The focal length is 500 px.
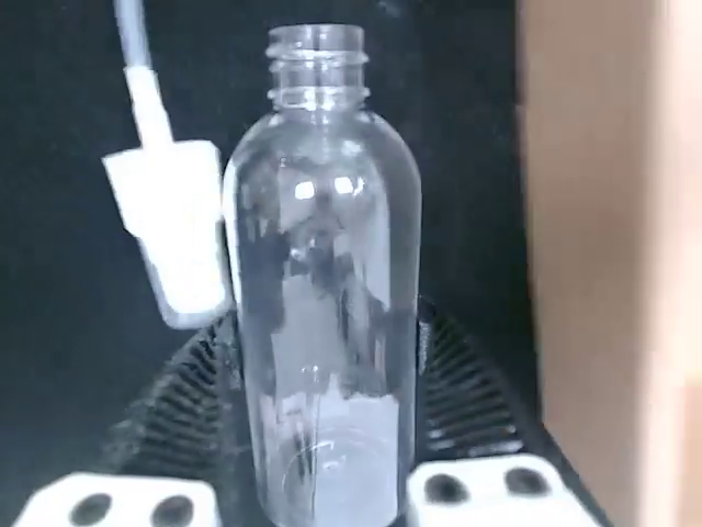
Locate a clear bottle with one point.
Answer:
(324, 276)

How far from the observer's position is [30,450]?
148 mm

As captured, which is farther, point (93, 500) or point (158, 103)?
point (158, 103)

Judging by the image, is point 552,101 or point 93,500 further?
point 552,101

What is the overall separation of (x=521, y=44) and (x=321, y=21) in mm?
48

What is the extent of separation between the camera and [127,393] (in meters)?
0.144

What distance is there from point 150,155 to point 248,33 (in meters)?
0.037

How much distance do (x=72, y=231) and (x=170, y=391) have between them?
0.057 m

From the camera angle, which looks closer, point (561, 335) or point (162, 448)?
point (162, 448)

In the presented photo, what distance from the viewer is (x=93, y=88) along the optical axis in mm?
116

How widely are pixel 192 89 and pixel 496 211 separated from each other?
8.4 centimetres

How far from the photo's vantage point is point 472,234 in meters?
0.137

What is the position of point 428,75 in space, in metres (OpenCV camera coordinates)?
(0.021, -0.045, 0.122)

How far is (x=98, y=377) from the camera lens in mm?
142

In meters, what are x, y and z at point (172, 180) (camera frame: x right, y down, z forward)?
(-0.042, -0.019, 0.123)

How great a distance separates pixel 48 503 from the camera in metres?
0.073

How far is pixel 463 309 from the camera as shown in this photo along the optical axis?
145mm

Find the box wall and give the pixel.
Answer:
(591,253)

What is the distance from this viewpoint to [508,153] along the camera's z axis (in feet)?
0.428
